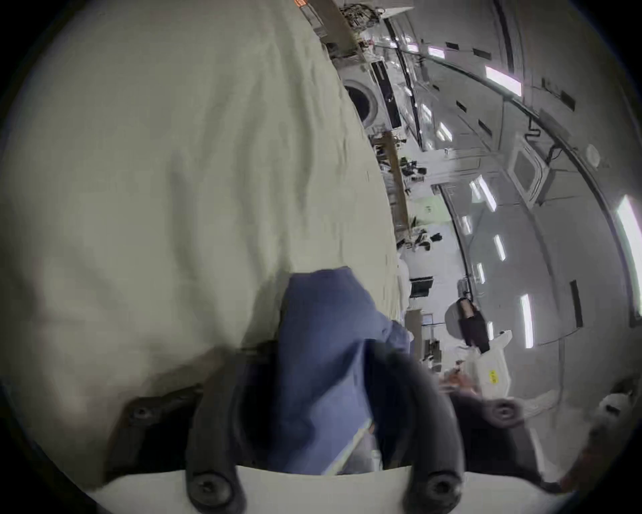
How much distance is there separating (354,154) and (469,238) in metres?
9.470

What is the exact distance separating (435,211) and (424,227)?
0.668 metres

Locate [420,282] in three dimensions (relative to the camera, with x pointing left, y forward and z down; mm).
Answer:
(-3173, 5521, 800)

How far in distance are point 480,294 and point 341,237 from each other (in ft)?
31.448

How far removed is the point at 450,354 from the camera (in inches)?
258.68

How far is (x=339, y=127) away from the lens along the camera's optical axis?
11.51 inches

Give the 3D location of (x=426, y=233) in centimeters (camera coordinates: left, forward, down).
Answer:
(-248.6, 403.3, -56.7)

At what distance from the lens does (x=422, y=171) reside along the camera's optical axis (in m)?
3.911

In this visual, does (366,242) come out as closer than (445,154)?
Yes

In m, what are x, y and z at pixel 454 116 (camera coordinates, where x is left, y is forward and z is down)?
(-5.556, 5.177, -5.886)

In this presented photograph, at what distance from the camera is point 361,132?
0.578 m

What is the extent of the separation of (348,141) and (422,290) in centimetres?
666.8

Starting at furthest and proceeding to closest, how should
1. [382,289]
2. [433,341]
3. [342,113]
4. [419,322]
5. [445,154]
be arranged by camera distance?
1. [433,341]
2. [445,154]
3. [419,322]
4. [382,289]
5. [342,113]

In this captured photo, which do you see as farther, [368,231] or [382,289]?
[382,289]

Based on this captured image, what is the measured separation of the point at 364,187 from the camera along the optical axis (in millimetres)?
407

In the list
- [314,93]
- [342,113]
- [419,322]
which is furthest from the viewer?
[419,322]

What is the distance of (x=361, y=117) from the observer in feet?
3.899

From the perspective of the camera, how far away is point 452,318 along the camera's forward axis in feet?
10.419

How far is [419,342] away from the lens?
3.139 m

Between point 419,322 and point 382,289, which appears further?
point 419,322

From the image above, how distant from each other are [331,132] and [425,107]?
948.1 centimetres

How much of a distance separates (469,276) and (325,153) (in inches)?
373.93

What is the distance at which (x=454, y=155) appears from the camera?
5.149m
